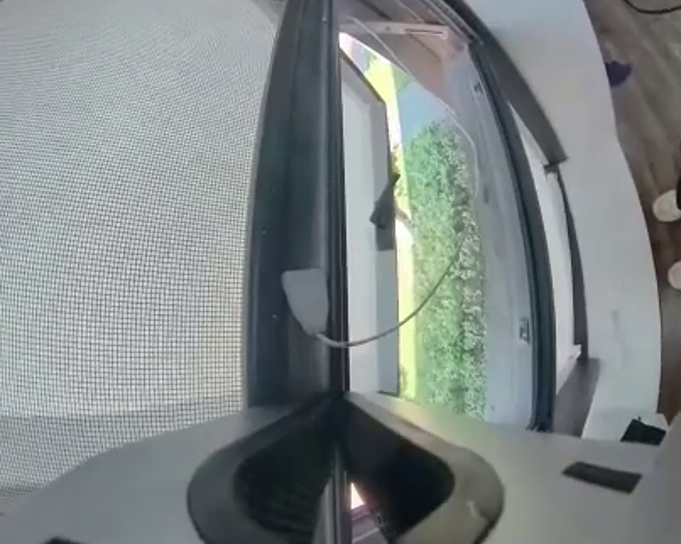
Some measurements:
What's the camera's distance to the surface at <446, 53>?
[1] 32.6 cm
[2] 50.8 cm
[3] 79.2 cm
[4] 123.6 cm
[2]
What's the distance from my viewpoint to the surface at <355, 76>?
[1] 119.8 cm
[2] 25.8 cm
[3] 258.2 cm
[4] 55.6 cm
[4]
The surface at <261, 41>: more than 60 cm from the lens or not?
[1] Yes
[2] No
[2]
